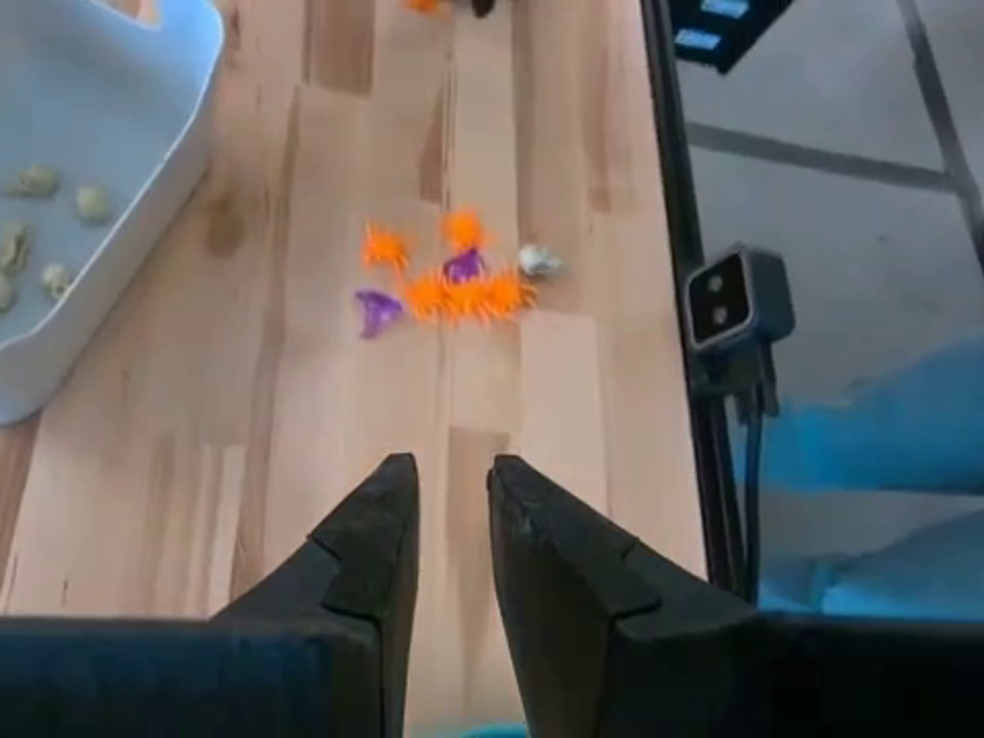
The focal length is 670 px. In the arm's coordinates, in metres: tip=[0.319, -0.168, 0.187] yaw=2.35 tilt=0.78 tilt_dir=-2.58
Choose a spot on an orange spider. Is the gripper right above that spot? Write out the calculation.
Orange spider: pixel (386, 249)
Where the gripper would land: (326, 593)
Offset right in the picture ~ 0.023 m
Offset up in the picture ~ 0.171 m
Picture right, in the arm's axes = (cos(yaw), sin(yaw)) = (cos(2.35), sin(2.35)) = (-0.703, 0.711)
Picture up, in the arm's axes = (-sin(yaw), cos(yaw)) = (-0.711, -0.703)
Move = offset right * picture right + offset up * picture up = 0.023 * (-0.703, 0.711) + 0.171 * (-0.711, -0.703) = (-0.138, -0.104) m
Goal = tip + move = (0.319, -0.168) + (-0.138, -0.104) = (0.181, -0.272) m
Length of the move = sqrt((-0.138)**2 + (-0.104)**2) = 0.173 m
Lined up (within 0.02 m)? 0.173 >= 0.02, so no
